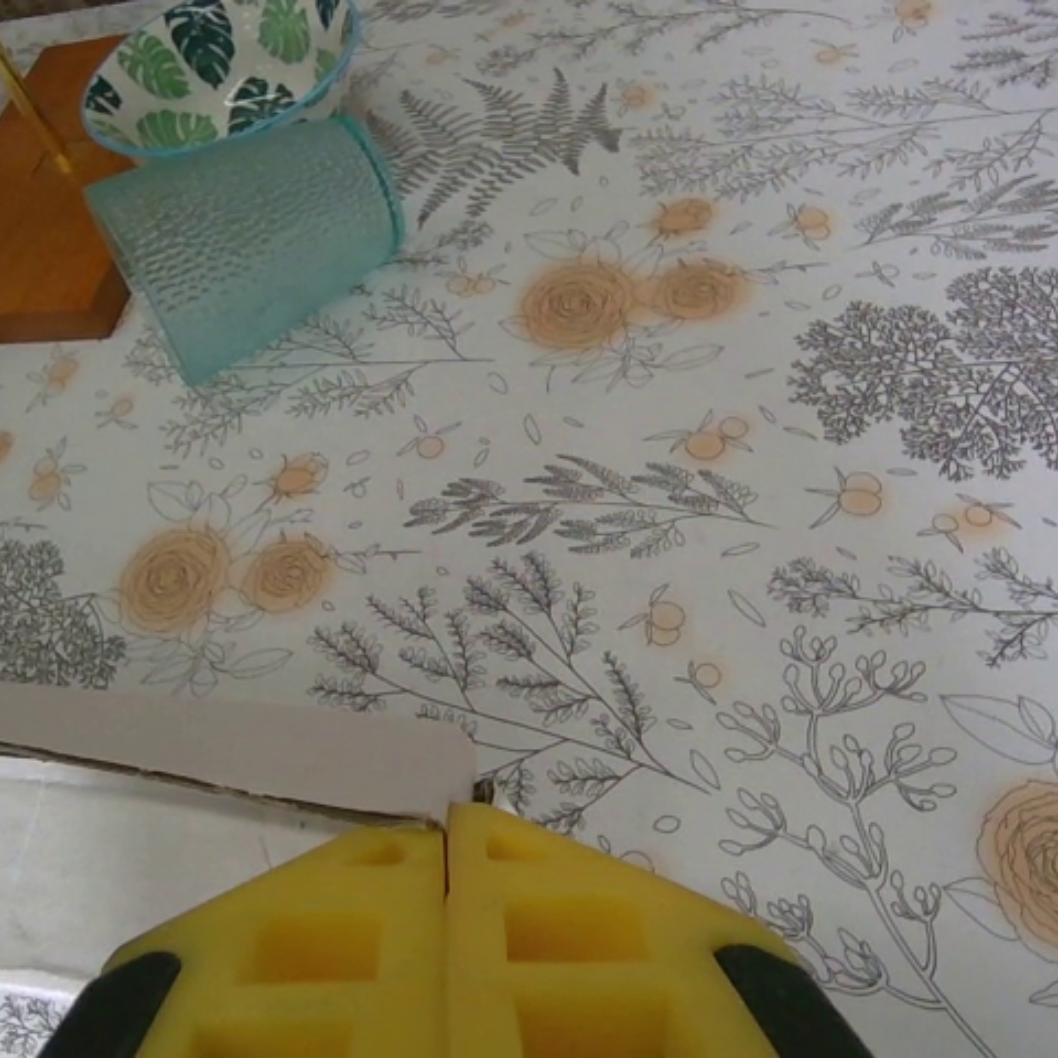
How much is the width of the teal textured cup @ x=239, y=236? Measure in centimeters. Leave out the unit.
6.6
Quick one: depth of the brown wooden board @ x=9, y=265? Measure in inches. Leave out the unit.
15.0
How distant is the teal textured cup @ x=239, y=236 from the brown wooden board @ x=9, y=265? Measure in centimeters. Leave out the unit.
15.6
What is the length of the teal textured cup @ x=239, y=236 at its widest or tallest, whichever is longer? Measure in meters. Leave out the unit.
0.100
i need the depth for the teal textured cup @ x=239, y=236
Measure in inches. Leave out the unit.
11.3
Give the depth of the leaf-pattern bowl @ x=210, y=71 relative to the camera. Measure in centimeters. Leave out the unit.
40.2
